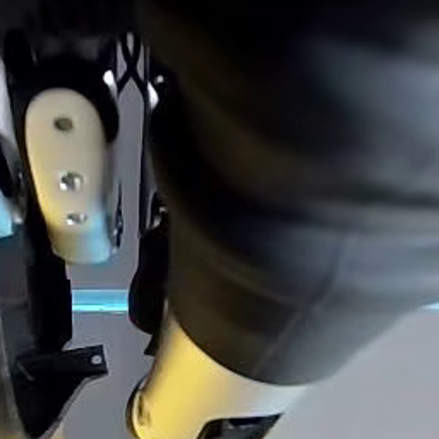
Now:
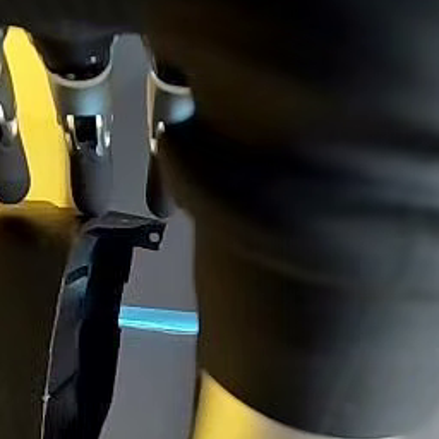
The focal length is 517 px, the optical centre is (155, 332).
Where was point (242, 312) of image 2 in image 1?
on the gripper
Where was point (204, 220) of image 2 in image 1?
on the gripper
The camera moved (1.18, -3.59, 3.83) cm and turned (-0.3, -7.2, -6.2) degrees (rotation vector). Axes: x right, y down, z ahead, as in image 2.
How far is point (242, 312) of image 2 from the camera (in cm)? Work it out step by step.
Same point in image 1: it moves with the camera, so can't triangulate
Depth ≈ 6.3 cm
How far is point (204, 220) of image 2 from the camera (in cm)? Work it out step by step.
Same point in image 1: it moves with the camera, so can't triangulate
Depth ≈ 6.1 cm
